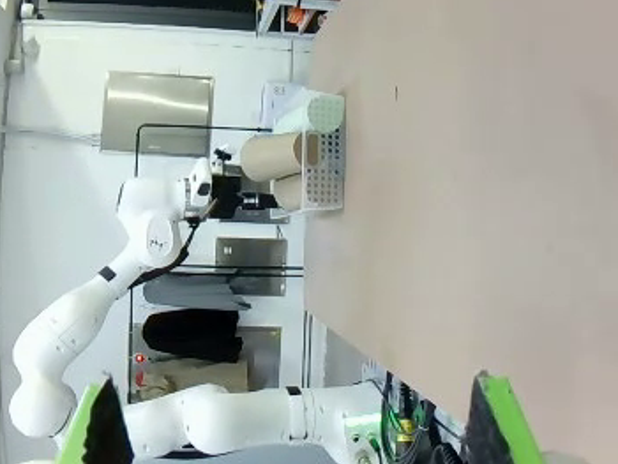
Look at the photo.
1. In this image, which is closer: the surface at (583, 293) or the surface at (401, 413)? Return JSON.
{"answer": "surface at (583, 293)"}
2. Which sits in front relative to the camera, the surface at (558, 420) or the surface at (205, 55)? Return JSON.
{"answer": "surface at (558, 420)"}
3. Quick one: depth of the surface at (371, 339)? Measure in mm. Return JSON.
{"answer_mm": 887}
4. What's the range from the camera to the surface at (281, 164)? Measure in mm. Return JSON.
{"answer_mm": 1064}
5. Report the depth value at the surface at (195, 334). Measure in mm. Return JSON.
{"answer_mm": 4185}
